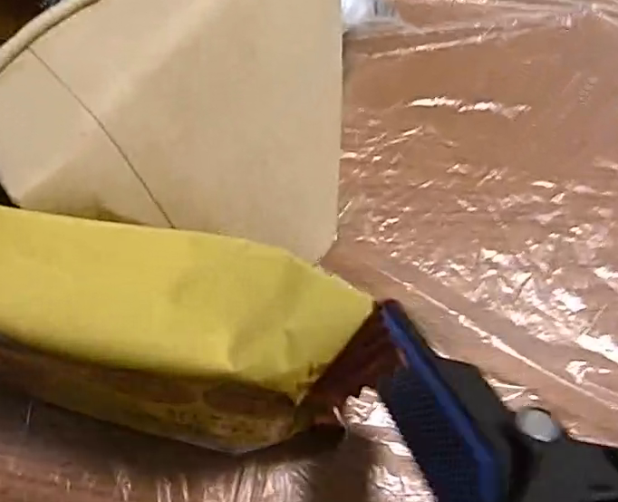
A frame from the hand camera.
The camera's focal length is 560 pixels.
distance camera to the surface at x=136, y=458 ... 0.12 meters
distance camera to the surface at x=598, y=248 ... 0.16 meters
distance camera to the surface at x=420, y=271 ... 0.15 meters
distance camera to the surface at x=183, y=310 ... 0.08 meters
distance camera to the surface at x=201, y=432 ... 0.10 meters
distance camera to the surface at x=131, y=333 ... 0.07 meters
